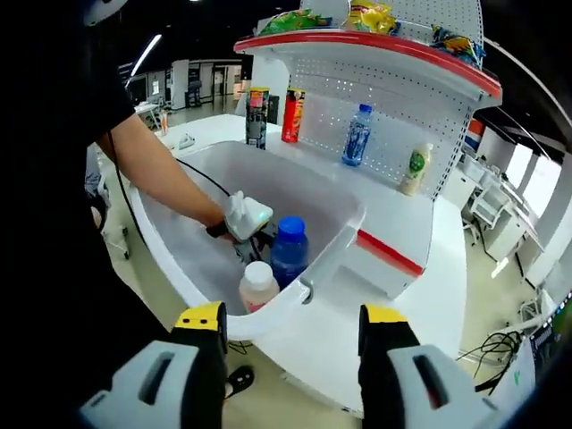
Prompt: distance camera the surface at (210,248)
Response: around 46.4 centimeters

Prompt: Checking: how far is the surface at (302,169) from my camera right now?
Response: around 37.9 centimeters

Prompt: Give me the depth of the yoghurt drink bottle at pixel (258,284).
Response: around 23.4 centimeters

Prompt: Estimate the camera's range to the surface at (352,153).
Response: around 55.3 centimeters

Prompt: Please tell me the depth of the tabletop at pixel (420,295) as seen from the camera.
Response: around 41.3 centimeters

Prompt: How far into the scene is the green-labelled bottle at pixel (413,169), counting from the camera?
Response: around 44.8 centimeters

